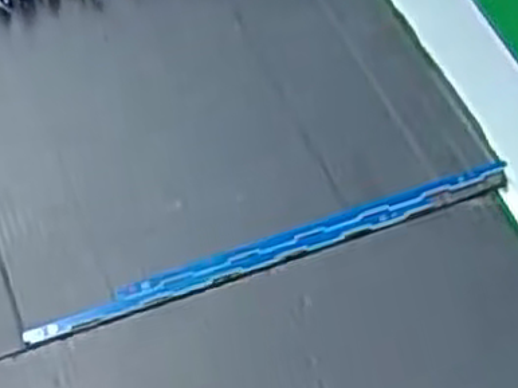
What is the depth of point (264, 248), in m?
0.358
